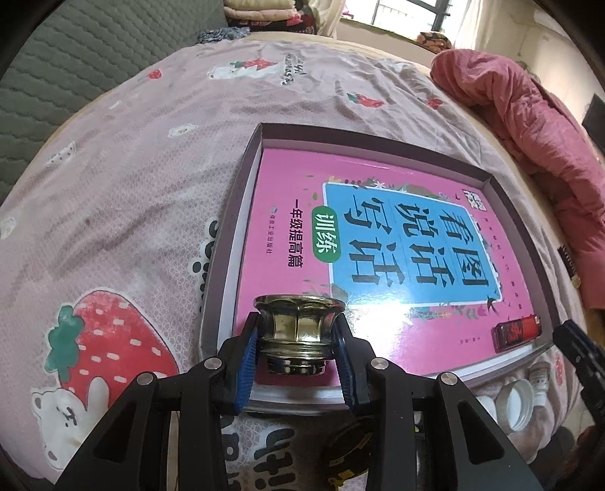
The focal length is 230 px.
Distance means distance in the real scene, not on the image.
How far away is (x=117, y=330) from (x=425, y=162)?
0.33m

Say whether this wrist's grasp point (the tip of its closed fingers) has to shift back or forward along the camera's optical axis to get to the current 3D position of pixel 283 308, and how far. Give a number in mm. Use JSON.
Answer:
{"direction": "back", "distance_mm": 36}

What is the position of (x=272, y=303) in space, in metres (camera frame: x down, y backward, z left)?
(0.019, -0.096, 0.011)

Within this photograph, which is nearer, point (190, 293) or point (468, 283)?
point (190, 293)

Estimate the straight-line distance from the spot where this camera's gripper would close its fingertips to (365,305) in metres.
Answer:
0.04

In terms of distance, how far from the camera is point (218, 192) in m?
0.18

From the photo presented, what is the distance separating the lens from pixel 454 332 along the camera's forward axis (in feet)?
0.44

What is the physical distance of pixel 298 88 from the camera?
1.048 ft

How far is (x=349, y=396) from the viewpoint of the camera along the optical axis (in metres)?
0.07

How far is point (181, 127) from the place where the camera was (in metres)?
0.23

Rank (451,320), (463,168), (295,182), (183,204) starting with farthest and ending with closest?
1. (463,168)
2. (295,182)
3. (183,204)
4. (451,320)

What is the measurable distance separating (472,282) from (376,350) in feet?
0.37

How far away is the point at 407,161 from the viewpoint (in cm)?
22.6

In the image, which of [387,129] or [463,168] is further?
[387,129]

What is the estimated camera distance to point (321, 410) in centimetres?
8.6

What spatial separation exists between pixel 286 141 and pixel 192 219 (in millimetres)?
122

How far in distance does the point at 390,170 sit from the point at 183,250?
0.21 meters

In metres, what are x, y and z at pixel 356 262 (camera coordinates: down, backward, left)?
(0.002, -0.158, -0.040)

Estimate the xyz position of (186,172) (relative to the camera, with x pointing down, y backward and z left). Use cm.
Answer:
(-7.9, -18.6, 10.3)

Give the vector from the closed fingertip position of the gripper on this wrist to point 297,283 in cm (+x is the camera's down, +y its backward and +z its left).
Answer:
(-2.0, -1.4, 0.1)

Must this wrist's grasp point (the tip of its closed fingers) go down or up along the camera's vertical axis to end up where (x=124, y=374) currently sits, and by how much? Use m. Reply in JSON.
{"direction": "down", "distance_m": 0.034}

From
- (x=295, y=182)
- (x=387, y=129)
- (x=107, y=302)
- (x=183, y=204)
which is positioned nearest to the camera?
(x=107, y=302)

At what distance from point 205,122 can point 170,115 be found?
0.07 meters

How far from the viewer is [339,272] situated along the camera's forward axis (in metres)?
0.15

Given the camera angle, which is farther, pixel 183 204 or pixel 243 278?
pixel 183 204

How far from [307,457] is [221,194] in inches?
7.79

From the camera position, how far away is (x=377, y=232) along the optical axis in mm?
174
